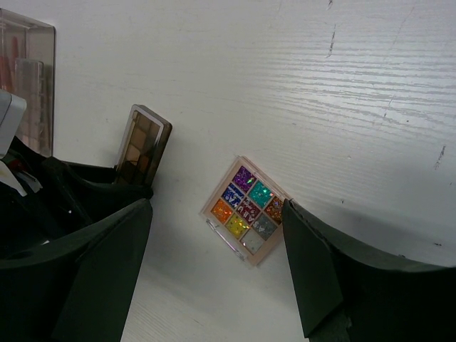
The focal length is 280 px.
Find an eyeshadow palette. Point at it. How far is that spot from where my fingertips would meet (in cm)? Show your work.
Where the fingertips would meet: pixel (216, 206), depth: about 14.9 cm
Eyeshadow palette: pixel (243, 210), depth: about 24.2 cm
Forward = object depth - fingertip depth = 24.2 - 14.9 = 9.3 cm
Right of the fingertips: about 1.9 cm
Down from the fingertips: about 1.4 cm
Straight-line distance = sqrt(forward^2 + right^2 + down^2) = sqrt(9.3^2 + 1.9^2 + 1.4^2) = 9.6 cm
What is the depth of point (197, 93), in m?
0.261
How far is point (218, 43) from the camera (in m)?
0.244
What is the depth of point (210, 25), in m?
0.246
